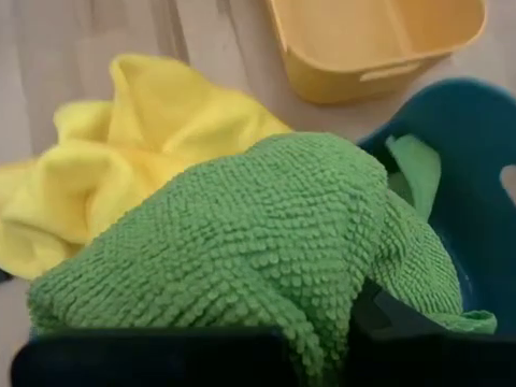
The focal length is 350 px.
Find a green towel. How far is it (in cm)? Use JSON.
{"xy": [252, 246], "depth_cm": 6.7}
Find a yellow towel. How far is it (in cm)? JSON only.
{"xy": [34, 205], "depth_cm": 21.1}
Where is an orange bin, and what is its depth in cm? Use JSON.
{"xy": [359, 44], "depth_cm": 29.7}
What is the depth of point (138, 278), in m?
0.064
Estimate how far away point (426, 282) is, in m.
0.100
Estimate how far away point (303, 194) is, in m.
0.077
